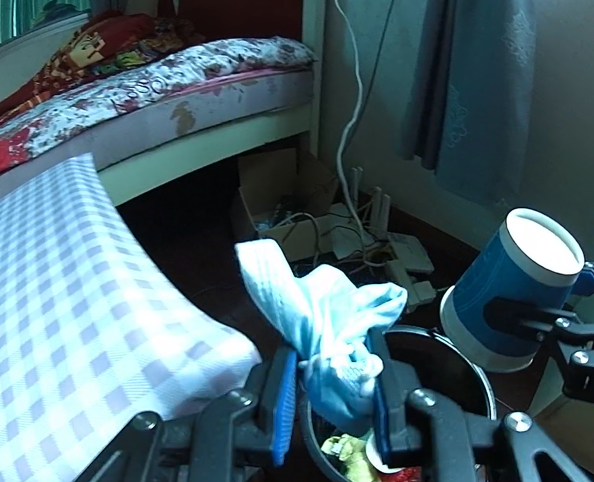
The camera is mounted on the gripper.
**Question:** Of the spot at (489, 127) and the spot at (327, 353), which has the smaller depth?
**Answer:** Should be the spot at (327, 353).

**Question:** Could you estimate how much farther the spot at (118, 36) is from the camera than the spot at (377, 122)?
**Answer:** The spot at (118, 36) is farther by 13.8 centimeters.

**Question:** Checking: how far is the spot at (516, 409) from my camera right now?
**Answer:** It's roughly 47.6 centimeters from the lens.

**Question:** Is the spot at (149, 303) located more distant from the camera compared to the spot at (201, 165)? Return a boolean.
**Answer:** false

